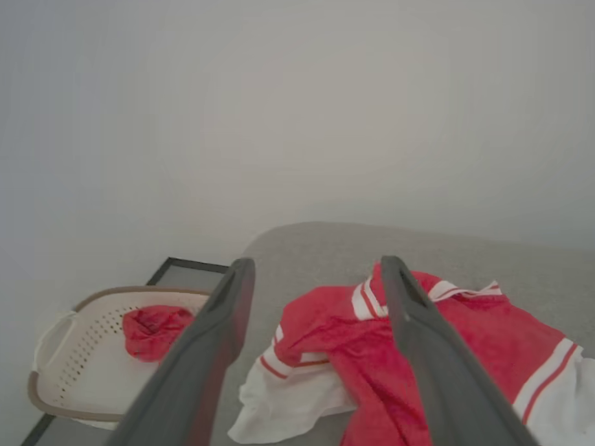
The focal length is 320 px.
Given the small plain red cloth scrap at pixel 153,329 and the spot at 525,290, the farther one from the lens is the small plain red cloth scrap at pixel 153,329.
The depth gap between the spot at 382,22 and the farther spot at 521,177 is 7cm.
The spot at 169,386 has a depth from the camera of 7cm.
Along the camera's viewing axis, the spot at 207,116 is 57cm out.
Measured in 3D, the distance from the spot at 207,116 to the small plain red cloth scrap at pixel 153,329 is 42cm.
Seen from the camera, the spot at 356,114 lies at a depth of 49cm.
From the viewpoint of this photo, the spot at 349,26 is 42cm away.
